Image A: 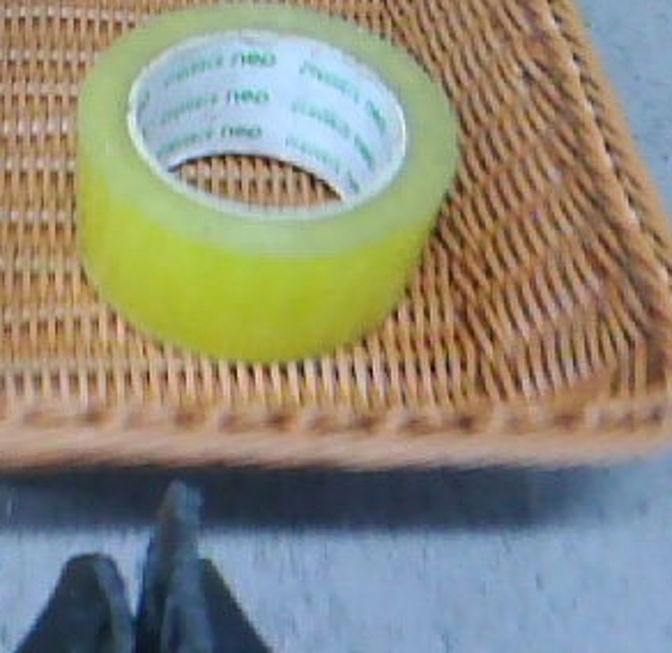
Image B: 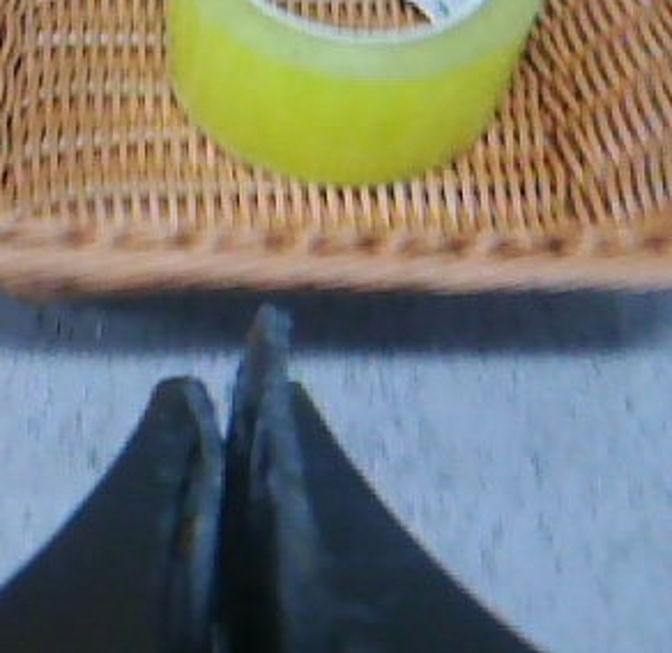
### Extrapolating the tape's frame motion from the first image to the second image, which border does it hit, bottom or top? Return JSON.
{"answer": "top"}

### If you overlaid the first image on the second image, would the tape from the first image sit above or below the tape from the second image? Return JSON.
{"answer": "below"}

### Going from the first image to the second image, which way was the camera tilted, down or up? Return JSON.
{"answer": "down"}

